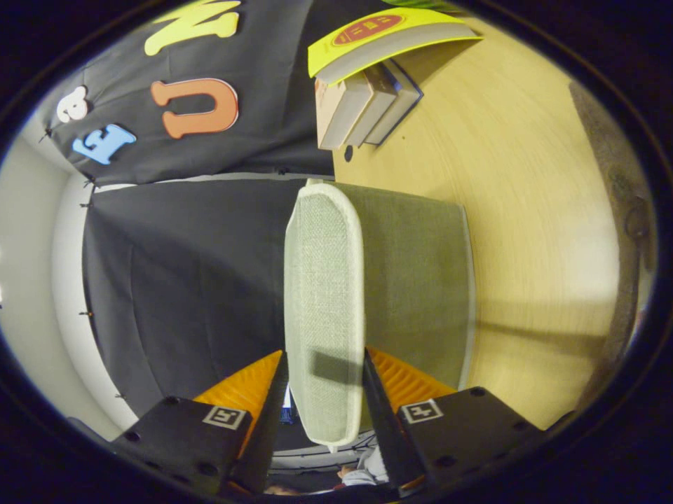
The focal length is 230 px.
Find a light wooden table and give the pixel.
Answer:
[529, 210]

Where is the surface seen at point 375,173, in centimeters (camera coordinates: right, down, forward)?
(8.1, -18.5, 44.2)

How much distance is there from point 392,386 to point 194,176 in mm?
1176

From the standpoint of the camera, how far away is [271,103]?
0.548 meters

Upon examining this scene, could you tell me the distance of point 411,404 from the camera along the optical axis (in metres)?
0.066

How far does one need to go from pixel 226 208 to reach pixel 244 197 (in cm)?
9.7

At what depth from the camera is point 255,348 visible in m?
0.915

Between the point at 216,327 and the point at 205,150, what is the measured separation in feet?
2.877

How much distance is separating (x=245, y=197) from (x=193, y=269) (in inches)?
16.93

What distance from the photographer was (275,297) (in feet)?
3.104

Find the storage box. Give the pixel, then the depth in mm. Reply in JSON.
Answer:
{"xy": [416, 279], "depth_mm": 177}

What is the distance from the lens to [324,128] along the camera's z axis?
331 mm

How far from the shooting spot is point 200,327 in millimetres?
854

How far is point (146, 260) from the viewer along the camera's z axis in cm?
80.0

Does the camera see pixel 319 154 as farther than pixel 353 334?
Yes

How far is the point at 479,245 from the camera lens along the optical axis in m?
0.209

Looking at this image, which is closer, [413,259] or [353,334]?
[353,334]

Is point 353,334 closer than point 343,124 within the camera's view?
Yes

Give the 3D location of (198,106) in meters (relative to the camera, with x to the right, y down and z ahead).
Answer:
(-0.426, -0.550, 0.486)

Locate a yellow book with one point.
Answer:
(382, 38)

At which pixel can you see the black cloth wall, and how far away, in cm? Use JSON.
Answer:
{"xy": [186, 279], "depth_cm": 84.9}
